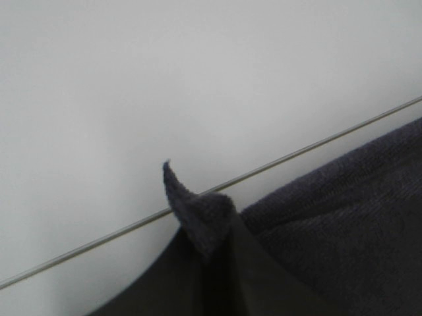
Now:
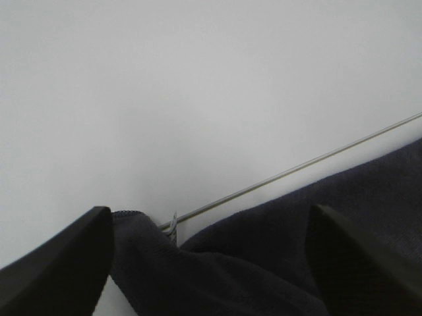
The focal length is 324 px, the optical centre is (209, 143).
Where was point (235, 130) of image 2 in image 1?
[229, 115]
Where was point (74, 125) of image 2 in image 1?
[52, 108]
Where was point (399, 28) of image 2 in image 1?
[404, 10]
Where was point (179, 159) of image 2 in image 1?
[167, 145]
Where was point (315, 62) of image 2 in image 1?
[315, 43]
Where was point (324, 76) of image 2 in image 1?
[324, 58]
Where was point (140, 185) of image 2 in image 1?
[124, 173]
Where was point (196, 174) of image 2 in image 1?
[186, 161]
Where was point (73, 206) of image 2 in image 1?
[48, 196]
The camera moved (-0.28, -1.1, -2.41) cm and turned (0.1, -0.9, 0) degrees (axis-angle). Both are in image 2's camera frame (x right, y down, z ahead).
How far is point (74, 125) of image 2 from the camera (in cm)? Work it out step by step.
Same point in image 1: (52, 108)
Lens distortion: small
With the camera's turn undone = (52, 108) rotated by (-0.1, 0.9, 0) degrees = (58, 109)
Parallax in x = 58 - 74 = -16 px
Pixels from centre = 58 - 209 = -151 px
Depth = (focal length * move right - pixels from centre * move ahead) / parallax = (324 * (-0.28) - (-151) * (-2.41)) / (-16) = (-90.72 - 363.91) / (-16) = -454.63 / (-16) = 28.4 cm
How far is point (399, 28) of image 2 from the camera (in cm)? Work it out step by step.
Same point in image 1: (404, 10)
Lens distortion: small
With the camera's turn undone = (404, 10) rotated by (-0.1, 0.9, 0) degrees = (411, 9)
Parallax in y = 9 - 28 = -19 px
Pixels from centre = 9 - 143 = -134 px
Depth = (focal length * move down - pixels from centre * move ahead) / parallax = (324 * (-1.1) - (-134) * (-2.41)) / (-19) = (-356.4 - 322.94) / (-19) = -679.34 / (-19) = 35.8 cm
